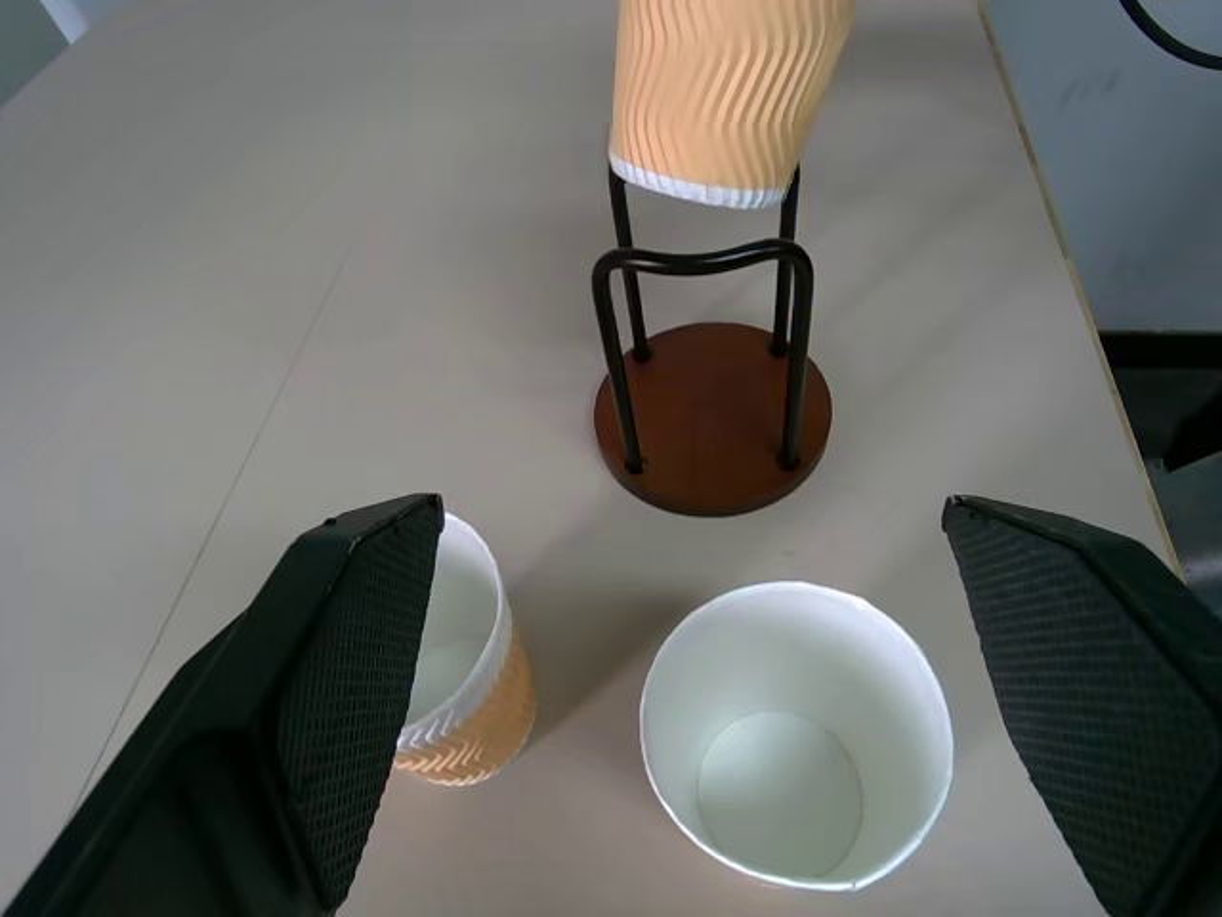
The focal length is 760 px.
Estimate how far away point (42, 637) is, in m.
0.328
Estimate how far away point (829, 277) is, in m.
0.386
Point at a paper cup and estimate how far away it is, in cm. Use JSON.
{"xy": [799, 746], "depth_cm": 25.7}
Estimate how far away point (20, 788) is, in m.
0.291
